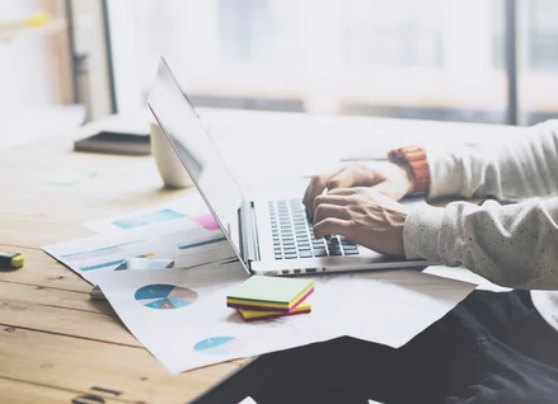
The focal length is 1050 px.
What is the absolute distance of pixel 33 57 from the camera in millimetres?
3937

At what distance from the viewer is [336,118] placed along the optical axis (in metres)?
2.26

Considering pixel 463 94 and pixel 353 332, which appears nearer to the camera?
pixel 353 332

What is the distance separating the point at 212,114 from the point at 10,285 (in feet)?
3.27

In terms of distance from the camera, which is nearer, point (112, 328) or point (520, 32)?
point (112, 328)

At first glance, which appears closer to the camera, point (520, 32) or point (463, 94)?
point (520, 32)

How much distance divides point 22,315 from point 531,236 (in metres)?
0.63

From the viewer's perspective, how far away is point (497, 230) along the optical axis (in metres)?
1.31

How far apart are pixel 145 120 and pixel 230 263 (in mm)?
871

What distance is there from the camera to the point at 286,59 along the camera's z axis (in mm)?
5003

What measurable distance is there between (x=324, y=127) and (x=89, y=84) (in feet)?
6.55

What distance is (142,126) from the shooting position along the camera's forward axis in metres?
2.17

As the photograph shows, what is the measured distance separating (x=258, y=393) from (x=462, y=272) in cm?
43

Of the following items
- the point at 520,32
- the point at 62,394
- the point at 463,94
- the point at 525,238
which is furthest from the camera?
the point at 463,94

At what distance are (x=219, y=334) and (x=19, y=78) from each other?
9.56 ft

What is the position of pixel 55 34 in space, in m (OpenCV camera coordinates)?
(-0.85, -0.64, 3.99)

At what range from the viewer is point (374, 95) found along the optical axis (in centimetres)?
486

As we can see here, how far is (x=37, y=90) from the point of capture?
3.97 meters

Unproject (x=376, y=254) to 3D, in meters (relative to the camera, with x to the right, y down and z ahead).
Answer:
(0.13, 0.07, 1.43)

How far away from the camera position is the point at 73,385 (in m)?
1.08

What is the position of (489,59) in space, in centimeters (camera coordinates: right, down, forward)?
(92, -63, 456)

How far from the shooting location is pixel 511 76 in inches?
126

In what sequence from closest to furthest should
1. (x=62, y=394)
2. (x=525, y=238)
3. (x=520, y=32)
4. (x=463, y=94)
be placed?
1. (x=62, y=394)
2. (x=525, y=238)
3. (x=520, y=32)
4. (x=463, y=94)
